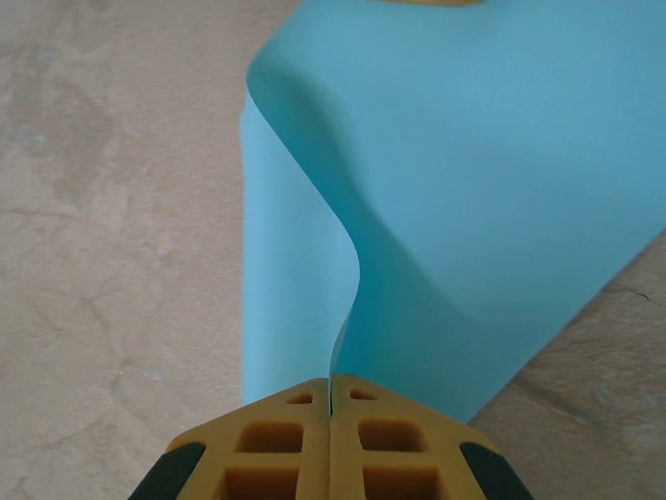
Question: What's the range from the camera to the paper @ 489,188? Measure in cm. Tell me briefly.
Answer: 8.5cm from the camera.

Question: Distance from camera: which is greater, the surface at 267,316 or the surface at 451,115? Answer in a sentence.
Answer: The surface at 267,316 lies farther out.

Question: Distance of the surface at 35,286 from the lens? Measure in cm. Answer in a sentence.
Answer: I'd estimate 16.9cm.

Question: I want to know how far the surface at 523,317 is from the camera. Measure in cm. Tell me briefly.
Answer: Estimated at 8.5cm.

